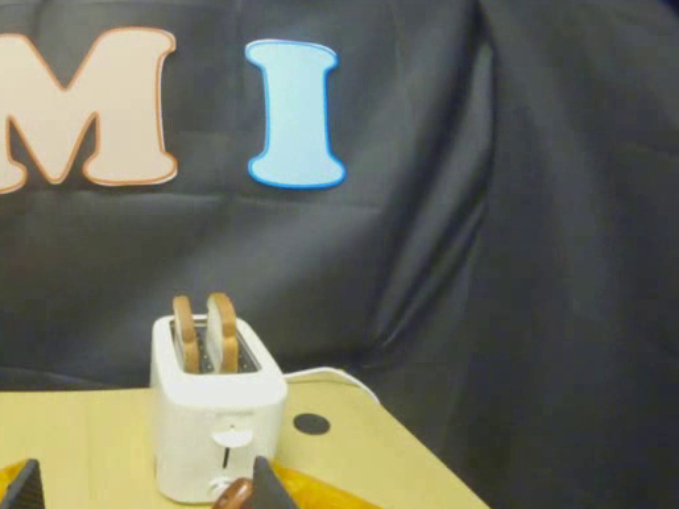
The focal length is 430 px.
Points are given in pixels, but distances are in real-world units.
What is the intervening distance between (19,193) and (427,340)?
2.780 ft

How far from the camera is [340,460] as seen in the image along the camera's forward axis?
0.506 m

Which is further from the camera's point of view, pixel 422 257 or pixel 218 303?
pixel 422 257

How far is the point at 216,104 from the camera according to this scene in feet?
2.188

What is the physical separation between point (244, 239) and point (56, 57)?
478 millimetres

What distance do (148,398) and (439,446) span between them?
73.6cm

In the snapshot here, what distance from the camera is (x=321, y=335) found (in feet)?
2.573

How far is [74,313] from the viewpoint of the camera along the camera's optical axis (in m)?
0.600

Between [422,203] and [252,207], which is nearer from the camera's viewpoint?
[252,207]

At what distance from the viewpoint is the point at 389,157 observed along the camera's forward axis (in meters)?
0.806

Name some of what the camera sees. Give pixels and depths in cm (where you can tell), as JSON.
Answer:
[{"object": "white toaster", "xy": [216, 422], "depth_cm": 34.5}, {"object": "black cloth wall", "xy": [562, 248]}]

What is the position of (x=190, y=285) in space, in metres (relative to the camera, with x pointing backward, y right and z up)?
(-0.680, -0.250, -0.059)

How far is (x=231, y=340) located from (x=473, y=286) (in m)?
0.657

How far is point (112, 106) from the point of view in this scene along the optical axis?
0.585 metres

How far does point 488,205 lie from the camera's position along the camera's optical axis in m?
0.928

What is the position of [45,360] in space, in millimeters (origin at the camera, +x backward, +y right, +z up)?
(-585, -501, -211)

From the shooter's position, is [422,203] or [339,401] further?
[422,203]

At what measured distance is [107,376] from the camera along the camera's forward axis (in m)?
0.640
